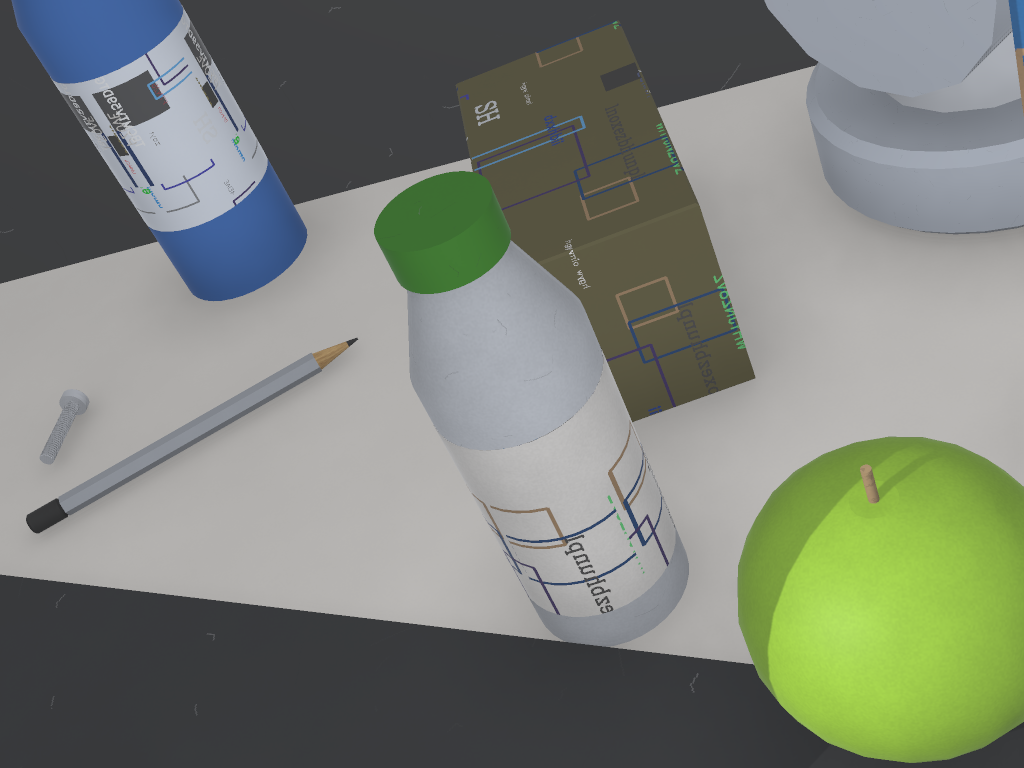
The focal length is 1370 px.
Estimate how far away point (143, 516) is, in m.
0.52
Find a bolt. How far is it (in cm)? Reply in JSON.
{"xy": [70, 408], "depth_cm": 57.2}
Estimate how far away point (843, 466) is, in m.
0.32
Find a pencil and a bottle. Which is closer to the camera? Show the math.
Pencil: pixel (182, 438), depth ≈ 53.1 cm
Bottle: pixel (531, 416), depth ≈ 33.6 cm
Depths: 33.6 < 53.1
Closer to the camera: bottle
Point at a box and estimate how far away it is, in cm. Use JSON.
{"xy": [608, 213], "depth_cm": 41.9}
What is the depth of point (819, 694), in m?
0.30
